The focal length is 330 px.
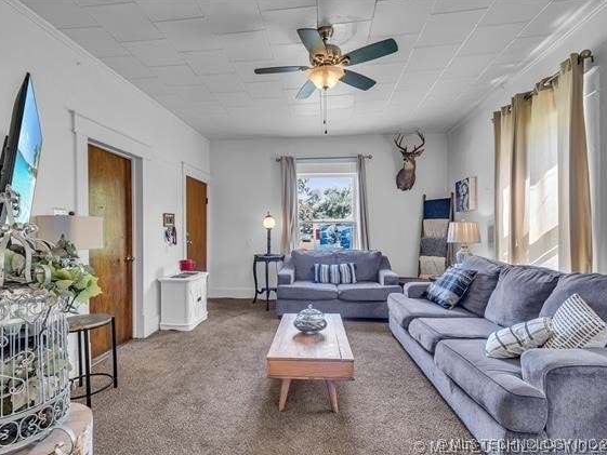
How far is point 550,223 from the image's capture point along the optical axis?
3.01 metres

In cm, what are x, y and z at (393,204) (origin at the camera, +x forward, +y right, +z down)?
(574, 151, -39)

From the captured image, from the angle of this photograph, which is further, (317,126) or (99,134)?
(317,126)

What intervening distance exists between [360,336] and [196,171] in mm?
3496

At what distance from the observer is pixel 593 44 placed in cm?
255

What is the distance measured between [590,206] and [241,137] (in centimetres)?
471

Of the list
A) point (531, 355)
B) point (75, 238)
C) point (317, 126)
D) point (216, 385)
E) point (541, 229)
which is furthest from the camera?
point (317, 126)

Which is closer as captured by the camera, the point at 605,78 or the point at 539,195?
the point at 605,78

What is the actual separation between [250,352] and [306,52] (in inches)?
114

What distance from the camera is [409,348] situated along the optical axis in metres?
3.18

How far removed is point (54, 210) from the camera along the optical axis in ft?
8.23

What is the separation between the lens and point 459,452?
1930 millimetres

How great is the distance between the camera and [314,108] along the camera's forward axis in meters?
4.34

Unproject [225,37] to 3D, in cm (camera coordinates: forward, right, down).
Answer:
(269, -64, -155)

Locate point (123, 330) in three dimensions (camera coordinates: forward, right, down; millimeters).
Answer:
(3611, -1994, 1139)

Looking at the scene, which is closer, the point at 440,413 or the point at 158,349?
the point at 440,413

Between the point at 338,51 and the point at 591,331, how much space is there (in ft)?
7.81

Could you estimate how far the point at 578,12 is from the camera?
8.41 feet

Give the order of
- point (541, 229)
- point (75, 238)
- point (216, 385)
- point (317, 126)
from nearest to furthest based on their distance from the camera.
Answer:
point (75, 238) < point (216, 385) < point (541, 229) < point (317, 126)

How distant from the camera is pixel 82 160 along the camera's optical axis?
2800 millimetres

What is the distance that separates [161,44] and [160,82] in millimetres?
779

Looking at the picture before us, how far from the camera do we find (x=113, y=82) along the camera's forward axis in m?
3.22

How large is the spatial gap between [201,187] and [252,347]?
3115 mm
